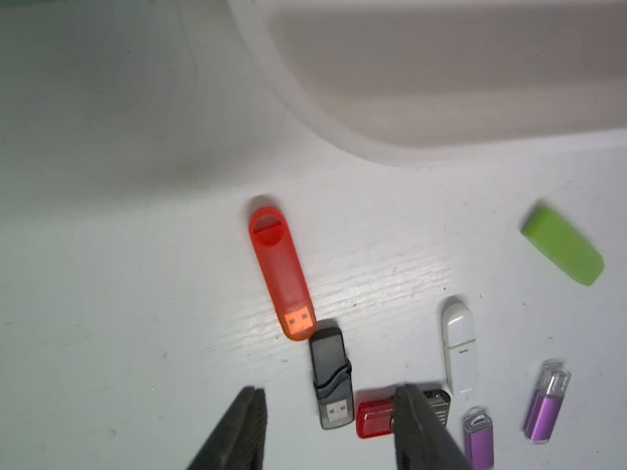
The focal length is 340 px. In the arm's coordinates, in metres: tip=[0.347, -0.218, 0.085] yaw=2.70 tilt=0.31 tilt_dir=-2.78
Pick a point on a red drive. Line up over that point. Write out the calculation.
Red drive: pixel (272, 240)
Spot straight below the gripper: (303, 289)
Error right in the picture ≈ -0.012 m
Error up in the picture ≈ 0.023 m
Picture right, in the arm's axes = (cos(yaw), sin(yaw)) = (cos(2.70), sin(2.70)) = (-0.904, 0.427)
Picture up, in the arm's axes = (-sin(yaw), cos(yaw)) = (-0.427, -0.904)
Move = error right · picture right + error up · picture up = -0.012 · (-0.904, 0.427) + 0.023 · (-0.427, -0.904) = (0.001, -0.026) m
New position = tip + move = (0.347, -0.218) + (0.001, -0.026) = (0.348, -0.244) m
Length of the move = √(0.001² + (-0.026)²) = 0.026 m
Lined up before moving (within 0.02 m)? 0.026 ≥ 0.02, so no
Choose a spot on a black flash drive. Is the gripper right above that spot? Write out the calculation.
Black flash drive: pixel (329, 361)
Spot straight below the gripper: (303, 289)
Error right in the picture ≈ 0.013 m
Error up in the picture ≈ -0.039 m
Picture right, in the arm's axes = (cos(yaw), sin(yaw)) = (cos(2.70), sin(2.70)) = (-0.904, 0.427)
Picture up, in the arm's axes = (-sin(yaw), cos(yaw)) = (-0.427, -0.904)
Move = error right · picture right + error up · picture up = 0.013 · (-0.904, 0.427) + (-0.039) · (-0.427, -0.904) = (0.005, 0.041) m
New position = tip + move = (0.347, -0.218) + (0.005, 0.041) = (0.352, -0.177) m
Length of the move = √(0.005² + 0.041²) = 0.041 m
Lined up (within 0.02 m)? 0.041 ≥ 0.02, so no
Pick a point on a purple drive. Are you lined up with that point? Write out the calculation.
Purple drive: pixel (553, 382)
Spot straight below the gripper: (303, 289)
Error right in the picture ≈ 0.155 m
Error up in the picture ≈ -0.079 m
Picture right, in the arm's axes = (cos(yaw), sin(yaw)) = (cos(2.70), sin(2.70)) = (-0.904, 0.427)
Picture up, in the arm's axes = (-sin(yaw), cos(yaw)) = (-0.427, -0.904)
Move = error right · picture right + error up · picture up = 0.155 · (-0.904, 0.427) + (-0.079) · (-0.427, -0.904) = (-0.106, 0.138) m
New position = tip + move = (0.347, -0.218) + (-0.106, 0.138) = (0.241, -0.080) m
Length of the move = √((-0.106)² + 0.138²) = 0.174 m
Lined up (within 0.02 m)? 0.174 ≥ 0.02, so no
